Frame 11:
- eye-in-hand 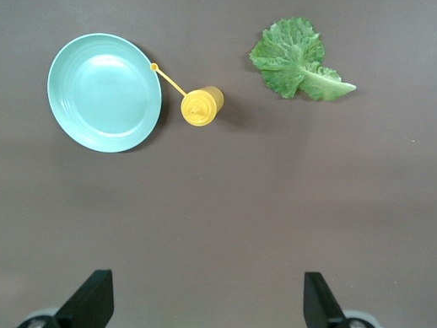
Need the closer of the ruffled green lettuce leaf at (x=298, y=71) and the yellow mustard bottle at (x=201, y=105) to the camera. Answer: yellow mustard bottle
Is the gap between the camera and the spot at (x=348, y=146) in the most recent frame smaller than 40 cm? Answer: no
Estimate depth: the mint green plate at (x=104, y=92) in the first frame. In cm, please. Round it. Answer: 58
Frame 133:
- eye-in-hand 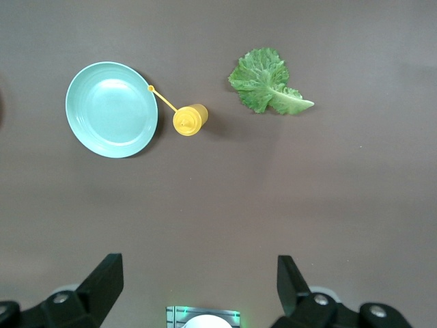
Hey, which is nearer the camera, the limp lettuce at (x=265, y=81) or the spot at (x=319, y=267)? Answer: limp lettuce at (x=265, y=81)
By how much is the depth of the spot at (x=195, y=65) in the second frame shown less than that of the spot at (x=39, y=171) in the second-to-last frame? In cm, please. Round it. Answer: 9
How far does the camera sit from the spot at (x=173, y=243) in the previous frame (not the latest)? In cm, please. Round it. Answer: 65
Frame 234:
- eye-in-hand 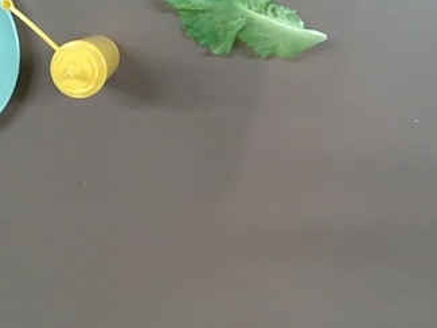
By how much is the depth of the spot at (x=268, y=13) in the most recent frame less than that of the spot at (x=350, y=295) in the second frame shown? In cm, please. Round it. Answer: 11
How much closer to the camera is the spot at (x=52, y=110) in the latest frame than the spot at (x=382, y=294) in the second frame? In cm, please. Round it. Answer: 9
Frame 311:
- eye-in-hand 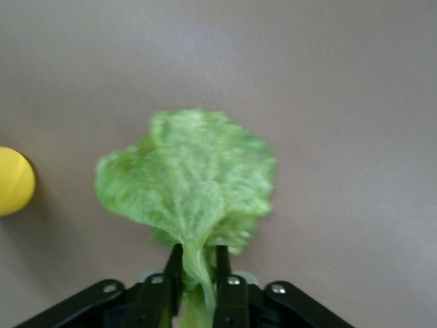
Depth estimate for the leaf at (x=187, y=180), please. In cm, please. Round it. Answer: 14
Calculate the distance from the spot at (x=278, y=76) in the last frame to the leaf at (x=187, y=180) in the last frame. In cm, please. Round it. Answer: 8
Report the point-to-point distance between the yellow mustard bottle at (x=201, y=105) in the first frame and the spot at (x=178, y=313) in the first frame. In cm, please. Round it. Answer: 48
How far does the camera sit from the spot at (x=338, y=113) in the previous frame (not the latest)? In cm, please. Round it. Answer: 60
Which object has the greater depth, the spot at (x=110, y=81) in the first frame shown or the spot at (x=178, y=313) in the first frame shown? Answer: spot at (x=178, y=313) in the first frame shown
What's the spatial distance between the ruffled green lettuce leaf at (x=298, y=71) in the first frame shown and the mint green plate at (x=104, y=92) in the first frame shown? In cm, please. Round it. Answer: 33
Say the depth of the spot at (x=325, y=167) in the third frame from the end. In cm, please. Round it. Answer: 58
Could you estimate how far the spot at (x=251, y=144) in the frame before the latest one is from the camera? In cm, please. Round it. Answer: 60
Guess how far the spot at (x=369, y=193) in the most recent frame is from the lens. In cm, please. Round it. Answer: 15
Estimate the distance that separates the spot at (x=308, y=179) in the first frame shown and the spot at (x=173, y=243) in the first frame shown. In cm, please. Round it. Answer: 29
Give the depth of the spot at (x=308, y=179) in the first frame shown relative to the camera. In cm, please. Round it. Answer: 59
